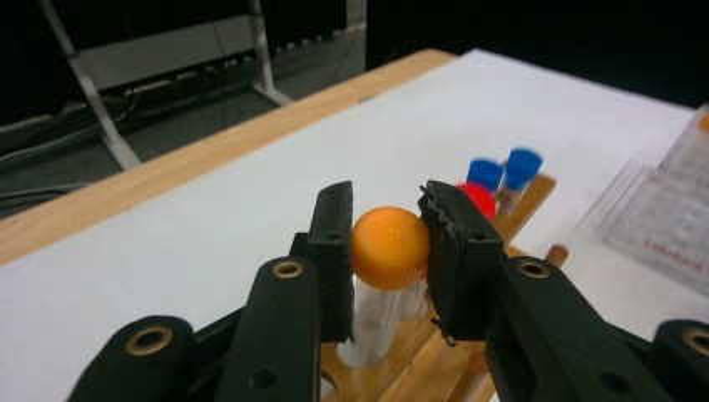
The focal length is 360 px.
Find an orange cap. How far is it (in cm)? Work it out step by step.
Location: (390, 233)
Endpoints: (390, 206), (390, 290)
Span in the image = 290 - 206 = 84 px
True span ≈ 2.1 cm
Depth = focal length * true span / span in the image = 360 * 2.1 / 84 = 9.0 cm
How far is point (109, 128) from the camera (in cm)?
145.1
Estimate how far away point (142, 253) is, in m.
0.295
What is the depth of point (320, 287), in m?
0.073
